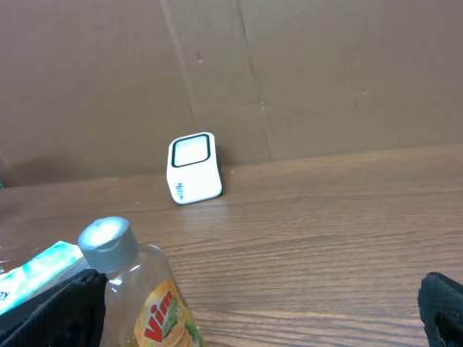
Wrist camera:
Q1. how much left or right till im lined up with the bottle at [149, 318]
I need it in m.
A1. Left by 0.081 metres.

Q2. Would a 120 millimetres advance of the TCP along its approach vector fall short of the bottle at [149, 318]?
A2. No.

